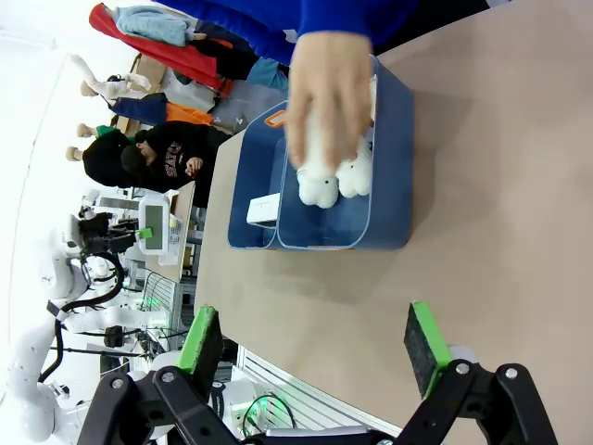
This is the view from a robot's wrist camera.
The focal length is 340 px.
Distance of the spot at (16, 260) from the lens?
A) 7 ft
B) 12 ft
B
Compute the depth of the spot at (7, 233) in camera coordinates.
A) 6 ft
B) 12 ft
B
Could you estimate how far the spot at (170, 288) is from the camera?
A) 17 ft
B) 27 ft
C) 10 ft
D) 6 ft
D
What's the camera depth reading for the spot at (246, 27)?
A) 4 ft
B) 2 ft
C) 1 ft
B
